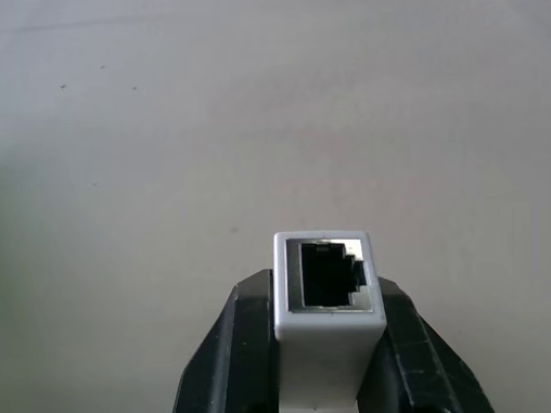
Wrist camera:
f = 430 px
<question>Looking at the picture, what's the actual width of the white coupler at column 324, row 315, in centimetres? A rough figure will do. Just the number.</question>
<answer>2</answer>
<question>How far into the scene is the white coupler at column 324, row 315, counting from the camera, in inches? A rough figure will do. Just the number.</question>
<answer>3</answer>
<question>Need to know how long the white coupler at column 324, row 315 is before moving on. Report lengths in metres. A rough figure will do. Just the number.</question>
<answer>0.04</answer>
